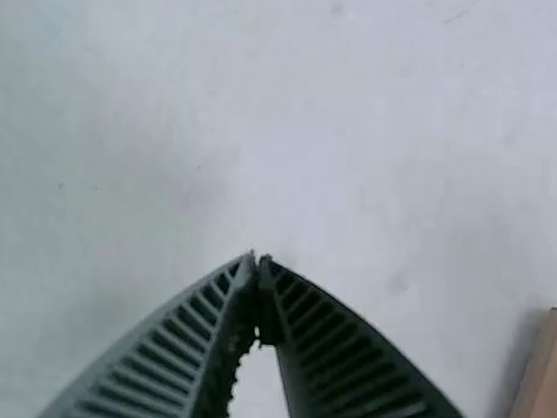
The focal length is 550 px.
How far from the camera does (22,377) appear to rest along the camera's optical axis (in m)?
0.149

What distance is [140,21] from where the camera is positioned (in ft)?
0.530

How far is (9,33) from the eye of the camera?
0.515 feet

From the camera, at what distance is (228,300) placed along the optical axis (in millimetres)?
111

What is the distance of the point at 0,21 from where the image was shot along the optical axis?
15.7cm

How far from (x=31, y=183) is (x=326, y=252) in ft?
0.278

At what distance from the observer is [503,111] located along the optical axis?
0.171m

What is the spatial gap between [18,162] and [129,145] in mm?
30

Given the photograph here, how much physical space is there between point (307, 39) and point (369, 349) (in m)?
0.104

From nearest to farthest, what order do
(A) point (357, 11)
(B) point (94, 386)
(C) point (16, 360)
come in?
(B) point (94, 386) → (C) point (16, 360) → (A) point (357, 11)

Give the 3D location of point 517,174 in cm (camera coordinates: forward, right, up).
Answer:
(17.0, 7.4, 1.1)

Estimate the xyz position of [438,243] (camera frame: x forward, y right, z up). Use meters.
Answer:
(0.165, 0.048, -0.010)

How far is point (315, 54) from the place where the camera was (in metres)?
0.167

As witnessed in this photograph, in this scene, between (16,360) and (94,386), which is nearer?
(94,386)

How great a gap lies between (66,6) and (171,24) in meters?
0.030

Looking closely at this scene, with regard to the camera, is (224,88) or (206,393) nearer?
(206,393)

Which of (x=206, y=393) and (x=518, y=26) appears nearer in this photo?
(x=206, y=393)

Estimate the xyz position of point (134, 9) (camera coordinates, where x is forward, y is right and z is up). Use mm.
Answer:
(162, -43, 59)

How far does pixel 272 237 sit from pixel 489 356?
7.2 cm

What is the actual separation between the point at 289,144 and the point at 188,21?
4.8cm

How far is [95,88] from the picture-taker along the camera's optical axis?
0.158 meters

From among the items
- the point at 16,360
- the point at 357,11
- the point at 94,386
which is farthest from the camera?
the point at 357,11

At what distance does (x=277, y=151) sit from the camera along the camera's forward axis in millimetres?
162
